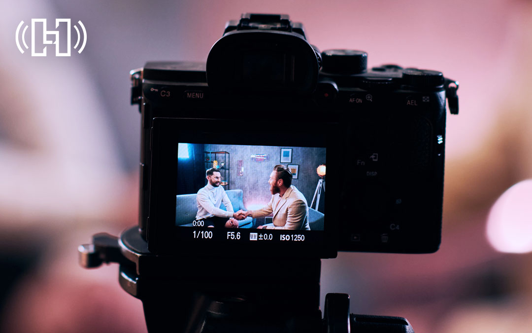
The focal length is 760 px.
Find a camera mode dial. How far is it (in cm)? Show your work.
Position in the image: (344, 61)
Endpoints: (321, 60), (367, 61)
Apparent size = √((367 - 321)² + (61 - 60)²) = 46 px
Real size ≈ 1.9 cm
Depth = focal length · real size / apparent size = 760 · 1.9 / 46 = 31.4 cm
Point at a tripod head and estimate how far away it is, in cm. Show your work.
Position in the image: (230, 291)
Endpoints: (81, 262), (411, 328)
Apparent size = √((411 - 81)² + (328 - 262)²) = 337 px
Real size ≈ 13.9 cm
Depth = focal length · real size / apparent size = 760 · 13.9 / 337 = 31.3 cm
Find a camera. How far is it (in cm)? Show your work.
Position in the image: (299, 126)
Endpoints: (142, 126), (443, 160)
Apparent size = √((443 - 142)² + (160 - 126)²) = 303 px
Real size ≈ 12.3 cm
Depth = focal length · real size / apparent size = 760 · 12.3 / 303 = 30.9 cm
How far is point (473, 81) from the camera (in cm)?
48.2
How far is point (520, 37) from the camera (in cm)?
48.0
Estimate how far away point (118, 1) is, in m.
0.476
